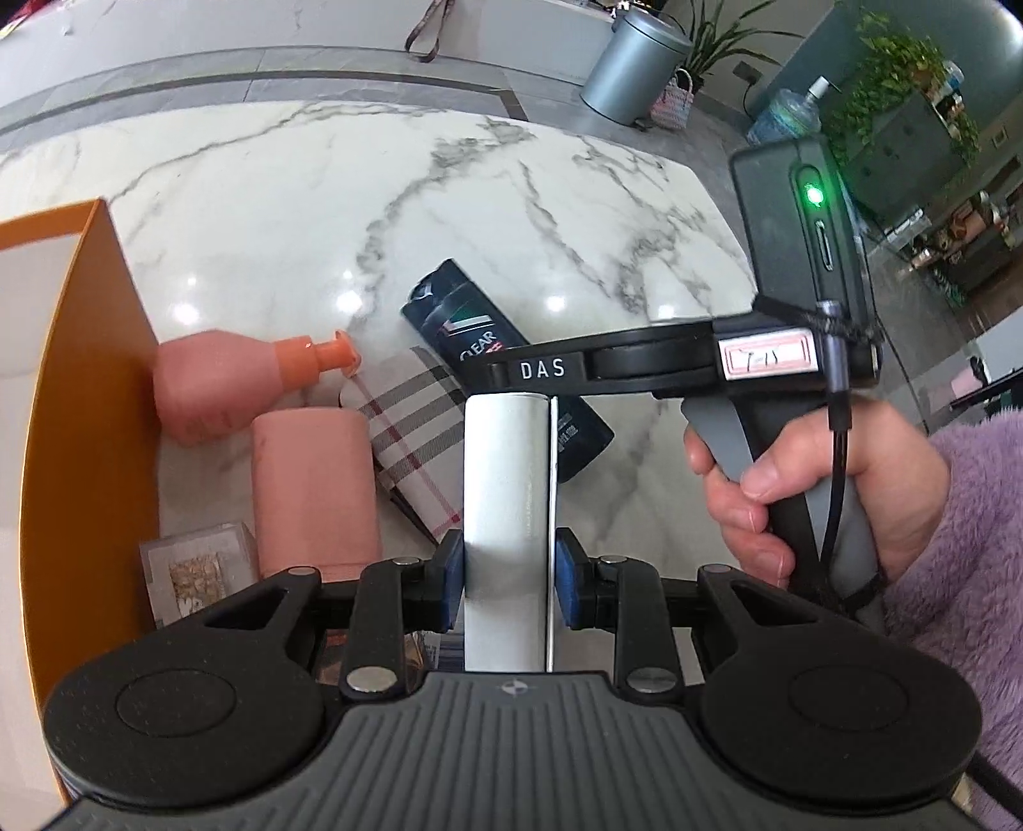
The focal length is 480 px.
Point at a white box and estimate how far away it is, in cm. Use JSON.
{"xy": [506, 486], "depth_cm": 12.8}
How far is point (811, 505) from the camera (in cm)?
16.0
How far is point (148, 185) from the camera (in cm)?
23.1
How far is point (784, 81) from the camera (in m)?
1.815
